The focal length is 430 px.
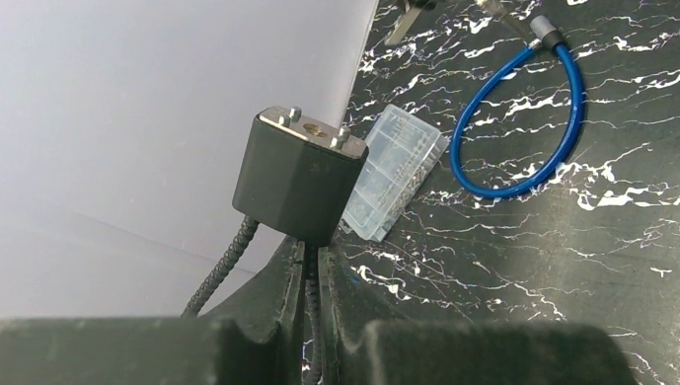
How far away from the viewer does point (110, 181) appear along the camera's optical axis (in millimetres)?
638

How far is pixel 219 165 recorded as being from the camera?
0.75 meters

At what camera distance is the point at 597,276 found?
1.470 ft

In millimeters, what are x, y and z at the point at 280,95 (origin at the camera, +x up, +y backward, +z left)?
(189, -825, 116)

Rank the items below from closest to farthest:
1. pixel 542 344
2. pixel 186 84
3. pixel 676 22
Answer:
pixel 542 344, pixel 676 22, pixel 186 84

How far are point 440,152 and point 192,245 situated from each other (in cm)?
43.8

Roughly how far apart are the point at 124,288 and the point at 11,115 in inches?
11.75

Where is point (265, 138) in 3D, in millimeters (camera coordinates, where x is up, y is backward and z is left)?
(15, -118, 21)

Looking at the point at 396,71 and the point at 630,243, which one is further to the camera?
the point at 396,71

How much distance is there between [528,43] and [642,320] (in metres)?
0.39

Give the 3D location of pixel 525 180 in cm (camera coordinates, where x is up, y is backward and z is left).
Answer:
(1.5, -54.0, -23.0)

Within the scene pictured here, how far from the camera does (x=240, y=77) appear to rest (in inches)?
30.31

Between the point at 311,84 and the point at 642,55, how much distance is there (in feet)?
1.82

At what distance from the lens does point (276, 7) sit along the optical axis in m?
0.81

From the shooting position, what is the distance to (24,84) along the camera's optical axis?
56.1 centimetres

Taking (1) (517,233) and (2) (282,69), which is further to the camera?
(2) (282,69)

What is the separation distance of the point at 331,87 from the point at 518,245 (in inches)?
20.86

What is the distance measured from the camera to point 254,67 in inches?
30.99

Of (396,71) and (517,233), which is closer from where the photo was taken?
(517,233)

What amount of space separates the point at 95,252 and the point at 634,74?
2.461 feet

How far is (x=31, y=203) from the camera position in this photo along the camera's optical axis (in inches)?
22.57

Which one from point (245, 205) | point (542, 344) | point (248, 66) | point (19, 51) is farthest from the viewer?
point (248, 66)

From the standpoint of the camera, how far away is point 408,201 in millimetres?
674
